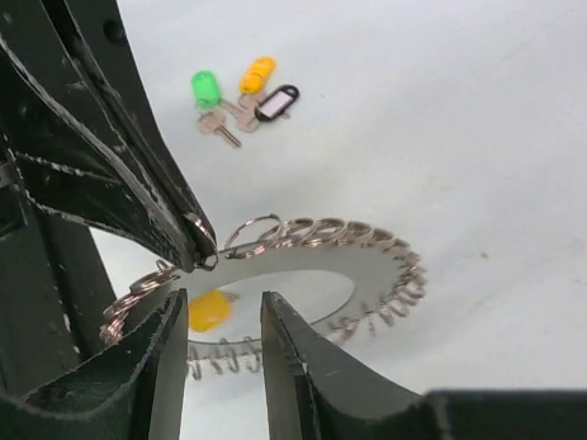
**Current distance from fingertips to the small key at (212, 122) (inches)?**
roughly 12.7 in

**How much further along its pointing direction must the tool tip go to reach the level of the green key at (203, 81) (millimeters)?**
roughly 332 mm

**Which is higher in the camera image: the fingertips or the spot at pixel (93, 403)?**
the fingertips

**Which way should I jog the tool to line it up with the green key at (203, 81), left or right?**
left

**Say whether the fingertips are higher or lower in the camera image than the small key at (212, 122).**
lower

